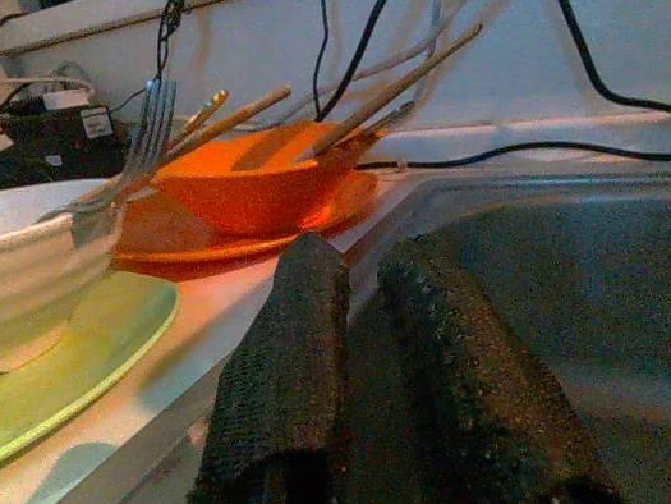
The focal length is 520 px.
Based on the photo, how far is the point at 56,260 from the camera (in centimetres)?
19.2

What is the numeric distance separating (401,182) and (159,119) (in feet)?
0.95

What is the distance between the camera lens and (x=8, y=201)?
268 millimetres

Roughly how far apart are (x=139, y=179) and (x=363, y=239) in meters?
0.17

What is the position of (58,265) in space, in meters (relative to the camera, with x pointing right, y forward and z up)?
(-0.105, 0.194, -0.005)

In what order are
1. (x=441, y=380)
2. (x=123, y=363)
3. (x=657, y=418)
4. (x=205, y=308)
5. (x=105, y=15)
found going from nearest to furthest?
1. (x=441, y=380)
2. (x=123, y=363)
3. (x=205, y=308)
4. (x=657, y=418)
5. (x=105, y=15)

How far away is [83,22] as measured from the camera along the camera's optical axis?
609mm

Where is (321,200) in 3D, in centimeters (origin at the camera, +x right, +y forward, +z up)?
(-1.0, 34.9, 3.6)

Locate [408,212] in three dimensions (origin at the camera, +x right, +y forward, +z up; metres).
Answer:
(0.052, 0.373, 0.029)

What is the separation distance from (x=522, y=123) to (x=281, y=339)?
435mm

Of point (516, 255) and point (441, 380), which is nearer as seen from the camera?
point (441, 380)

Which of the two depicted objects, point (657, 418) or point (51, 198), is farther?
point (657, 418)

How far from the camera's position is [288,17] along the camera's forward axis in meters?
0.49

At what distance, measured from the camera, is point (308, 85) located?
1.665 feet

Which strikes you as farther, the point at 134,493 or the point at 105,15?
the point at 105,15

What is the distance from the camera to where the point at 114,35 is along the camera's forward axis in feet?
1.99

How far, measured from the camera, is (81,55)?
653 mm

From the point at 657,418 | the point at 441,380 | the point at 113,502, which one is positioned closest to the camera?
the point at 441,380

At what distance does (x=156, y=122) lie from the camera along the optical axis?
0.594ft

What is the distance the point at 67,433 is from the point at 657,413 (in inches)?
14.76

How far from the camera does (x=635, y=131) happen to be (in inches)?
15.92

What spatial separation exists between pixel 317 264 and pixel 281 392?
31mm

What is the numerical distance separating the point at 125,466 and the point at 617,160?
1.338ft
